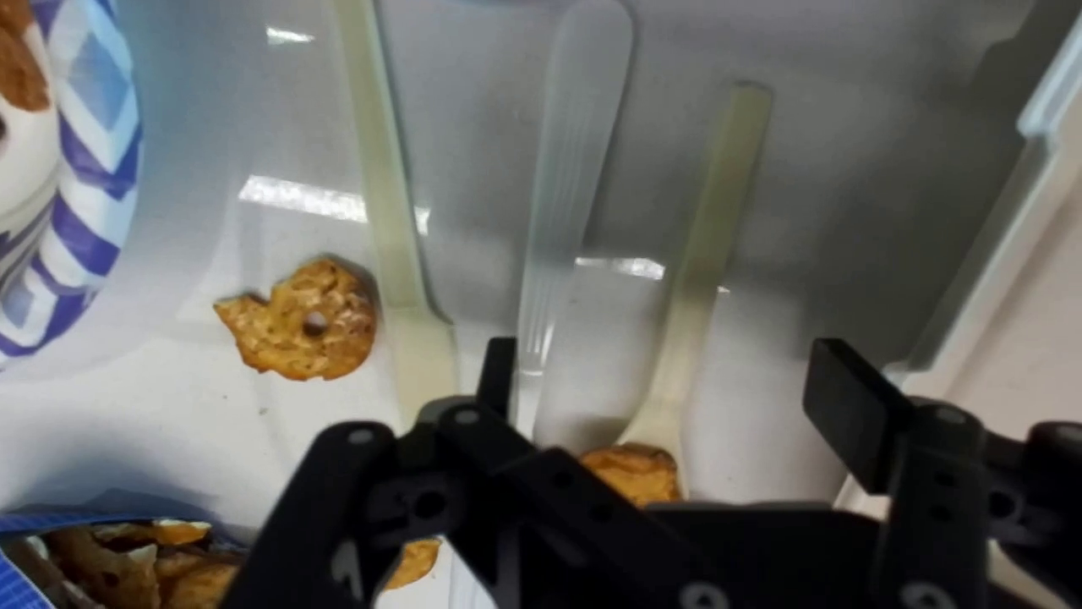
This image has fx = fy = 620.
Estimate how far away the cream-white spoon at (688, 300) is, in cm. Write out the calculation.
True size ~ 10.2 cm
Edge pixels: (657, 447), (735, 86)
Apparent size = sqrt((735 - 657)**2 + (447 - 86)**2) = 369 px
Distance from the camera = focal length * true size / apparent size = 620 * 10.2 / 369 = 17.1 cm
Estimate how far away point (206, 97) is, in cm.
14.3
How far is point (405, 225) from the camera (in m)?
0.156
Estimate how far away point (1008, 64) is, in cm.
14.3
